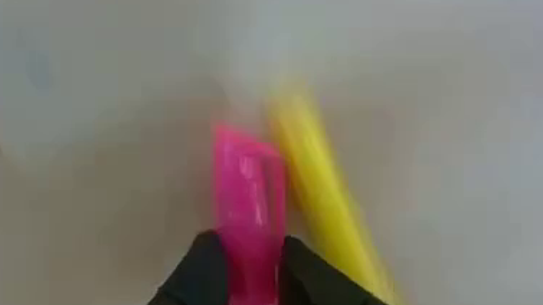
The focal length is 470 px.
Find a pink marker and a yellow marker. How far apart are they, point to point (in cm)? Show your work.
Pink marker: at (249, 202), depth ≈ 10.6 cm
Yellow marker: at (324, 202), depth ≈ 10.6 cm
Gap across the image ≈ 1.7 cm
Depth gap = 10.6 - 10.6 = 0.0 cm
Distance = √(gap across the image² + depth gap²) = √(1.7² + 0.0²) = 1.7 cm
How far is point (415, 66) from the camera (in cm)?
10.4
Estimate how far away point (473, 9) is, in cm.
10.2
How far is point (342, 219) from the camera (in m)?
0.11
